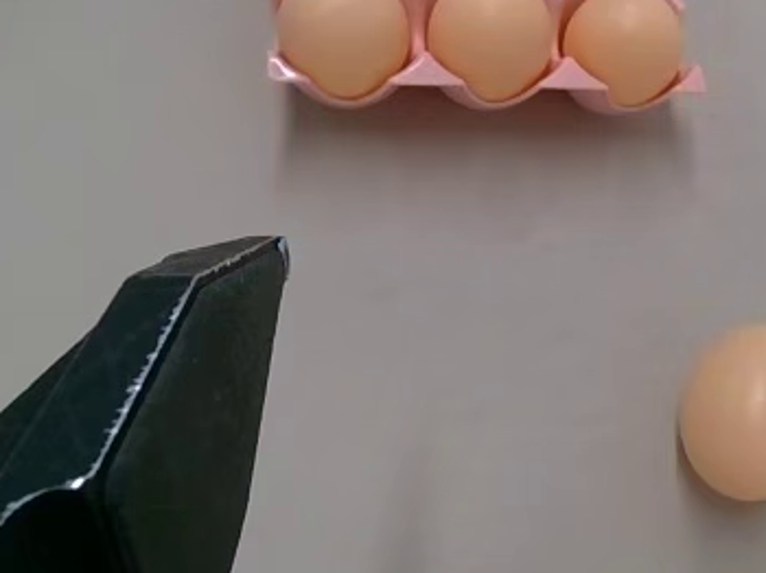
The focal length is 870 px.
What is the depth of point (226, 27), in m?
0.29
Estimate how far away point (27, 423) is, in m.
0.06
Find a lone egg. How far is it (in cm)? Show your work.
Location: (758, 412)
Edges: (758, 324), (758, 501)
Apparent size = 501 - 324 = 177 px
True size: about 4.5 cm
Depth = focal length * true size / apparent size = 870 * 4.5 / 177 = 22.1 cm
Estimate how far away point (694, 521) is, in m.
0.22
